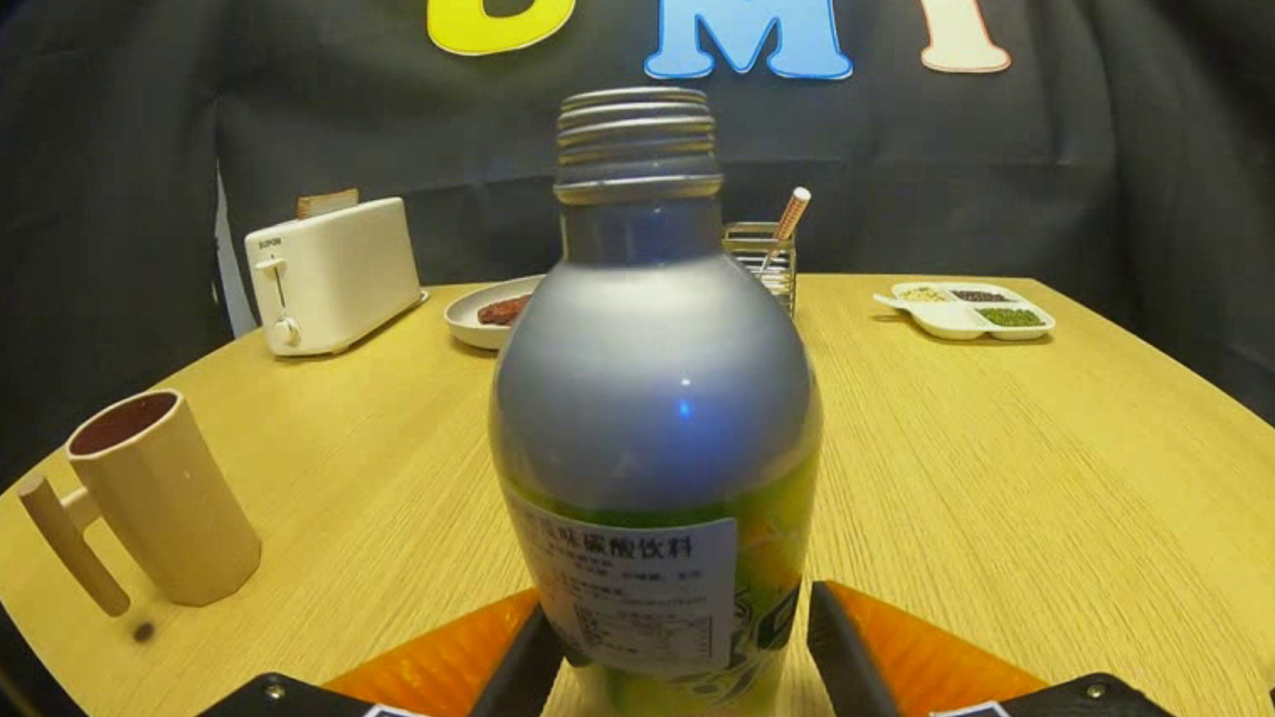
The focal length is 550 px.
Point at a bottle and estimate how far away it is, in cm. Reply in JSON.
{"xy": [660, 424], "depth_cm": 8.3}
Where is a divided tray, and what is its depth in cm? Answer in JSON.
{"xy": [969, 310], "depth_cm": 47.7}
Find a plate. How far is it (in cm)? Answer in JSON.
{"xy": [468, 329], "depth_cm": 47.6}
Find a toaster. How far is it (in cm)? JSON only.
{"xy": [332, 273], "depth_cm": 49.0}
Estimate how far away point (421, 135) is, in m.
0.779
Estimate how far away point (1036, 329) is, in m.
0.429
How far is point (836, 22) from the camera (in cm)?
65.1
